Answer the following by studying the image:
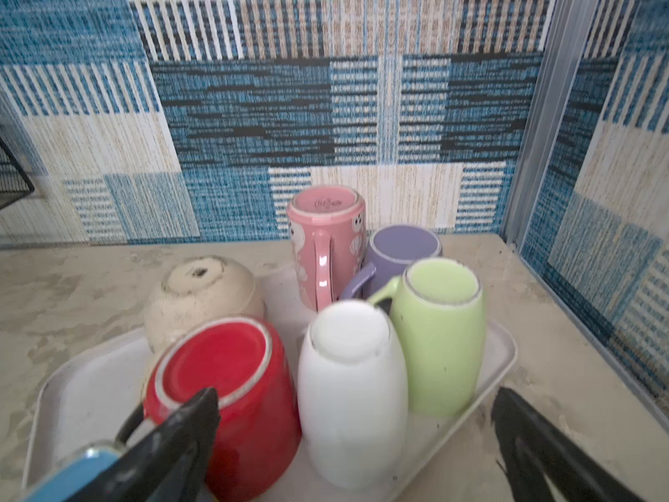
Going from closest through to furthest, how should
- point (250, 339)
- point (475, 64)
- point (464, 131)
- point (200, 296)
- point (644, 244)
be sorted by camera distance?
1. point (250, 339)
2. point (200, 296)
3. point (644, 244)
4. point (475, 64)
5. point (464, 131)

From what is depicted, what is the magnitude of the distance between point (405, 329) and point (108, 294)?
399 mm

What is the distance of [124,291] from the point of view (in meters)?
0.401

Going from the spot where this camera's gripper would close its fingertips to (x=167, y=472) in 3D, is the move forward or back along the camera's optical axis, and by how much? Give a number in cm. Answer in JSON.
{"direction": "back", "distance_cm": 1.9}

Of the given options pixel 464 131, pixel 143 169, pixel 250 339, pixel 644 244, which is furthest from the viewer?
pixel 143 169

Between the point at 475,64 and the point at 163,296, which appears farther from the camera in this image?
the point at 475,64

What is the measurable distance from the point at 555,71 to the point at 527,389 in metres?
0.393

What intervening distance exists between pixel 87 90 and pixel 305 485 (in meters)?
0.550

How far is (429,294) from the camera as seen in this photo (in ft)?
0.649

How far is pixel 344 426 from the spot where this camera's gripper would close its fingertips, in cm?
8.4

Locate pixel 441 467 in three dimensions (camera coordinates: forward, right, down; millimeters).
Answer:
(204, 80, 149)

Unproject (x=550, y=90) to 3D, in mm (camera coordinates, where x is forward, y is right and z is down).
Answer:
(374, 308, -215)

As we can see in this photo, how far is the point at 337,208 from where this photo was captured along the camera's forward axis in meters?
0.292

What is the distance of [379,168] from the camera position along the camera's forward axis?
0.464 m

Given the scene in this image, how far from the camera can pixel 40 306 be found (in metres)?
0.389

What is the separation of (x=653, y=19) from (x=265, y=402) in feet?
1.549

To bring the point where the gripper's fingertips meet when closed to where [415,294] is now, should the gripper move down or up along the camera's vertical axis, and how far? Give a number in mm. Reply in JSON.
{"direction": "up", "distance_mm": 20}

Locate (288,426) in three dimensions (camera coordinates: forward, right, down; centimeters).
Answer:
(20.0, -3.1, 11.3)

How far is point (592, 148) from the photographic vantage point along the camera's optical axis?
1.073ft

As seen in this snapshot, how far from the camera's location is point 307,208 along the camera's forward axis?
293 millimetres

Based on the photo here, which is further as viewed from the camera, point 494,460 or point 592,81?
point 592,81

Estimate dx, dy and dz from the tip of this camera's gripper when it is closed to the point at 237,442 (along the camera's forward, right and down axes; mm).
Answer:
(75, -62, 55)

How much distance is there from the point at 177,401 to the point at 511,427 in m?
0.167

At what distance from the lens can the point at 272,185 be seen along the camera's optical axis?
1.599 feet

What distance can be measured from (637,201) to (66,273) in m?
0.737

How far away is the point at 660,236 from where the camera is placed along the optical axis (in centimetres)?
25.3

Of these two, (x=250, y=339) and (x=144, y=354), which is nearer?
(x=250, y=339)
